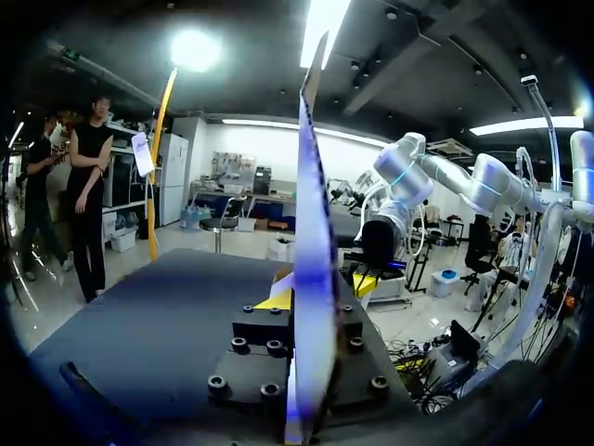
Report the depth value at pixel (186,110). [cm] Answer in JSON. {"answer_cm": 399}
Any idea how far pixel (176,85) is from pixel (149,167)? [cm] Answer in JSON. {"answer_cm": 400}
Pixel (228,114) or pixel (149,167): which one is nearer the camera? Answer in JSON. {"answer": "pixel (149,167)"}
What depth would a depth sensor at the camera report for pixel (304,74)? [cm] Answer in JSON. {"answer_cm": 303}
